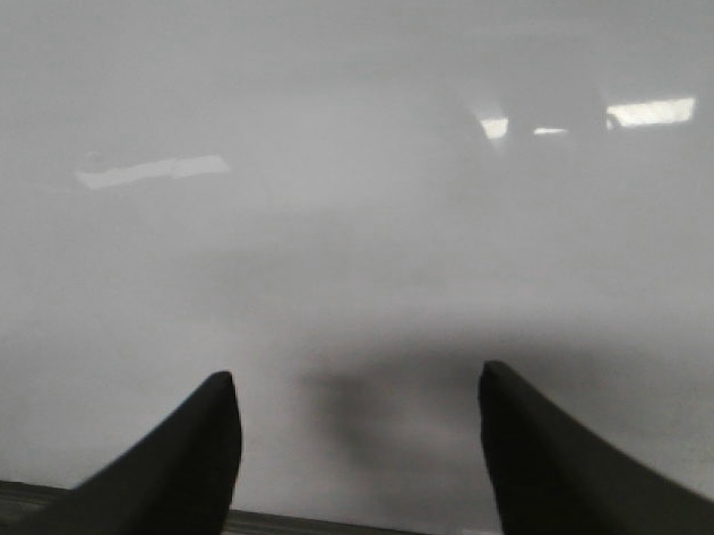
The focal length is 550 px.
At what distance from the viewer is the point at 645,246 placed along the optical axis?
0.132 m

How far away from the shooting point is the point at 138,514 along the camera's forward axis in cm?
6.7

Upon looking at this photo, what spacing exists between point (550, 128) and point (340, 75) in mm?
55

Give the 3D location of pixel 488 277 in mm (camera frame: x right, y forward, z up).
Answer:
(34, 145, -3)

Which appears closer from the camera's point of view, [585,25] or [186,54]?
[585,25]

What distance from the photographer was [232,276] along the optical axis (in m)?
0.170

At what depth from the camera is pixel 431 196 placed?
14.5cm

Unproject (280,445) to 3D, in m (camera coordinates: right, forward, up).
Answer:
(-0.026, 0.187, -0.059)

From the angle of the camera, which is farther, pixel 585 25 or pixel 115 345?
pixel 115 345

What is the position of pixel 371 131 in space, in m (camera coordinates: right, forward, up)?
(0.004, 0.147, 0.036)

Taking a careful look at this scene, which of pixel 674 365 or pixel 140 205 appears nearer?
pixel 674 365

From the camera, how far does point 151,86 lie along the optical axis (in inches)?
6.44

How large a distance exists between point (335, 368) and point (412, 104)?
80mm

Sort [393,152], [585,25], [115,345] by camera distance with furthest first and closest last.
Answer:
[115,345]
[393,152]
[585,25]

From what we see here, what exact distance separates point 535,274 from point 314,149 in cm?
6.8

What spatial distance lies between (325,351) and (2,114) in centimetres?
12.9

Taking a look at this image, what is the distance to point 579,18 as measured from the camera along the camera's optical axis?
125mm

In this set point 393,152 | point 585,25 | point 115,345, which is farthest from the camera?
point 115,345

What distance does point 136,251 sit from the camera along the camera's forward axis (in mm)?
179

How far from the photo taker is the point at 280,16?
14.6cm

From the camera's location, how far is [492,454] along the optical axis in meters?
0.109

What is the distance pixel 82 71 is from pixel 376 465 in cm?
15.1

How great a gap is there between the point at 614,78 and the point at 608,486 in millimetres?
93
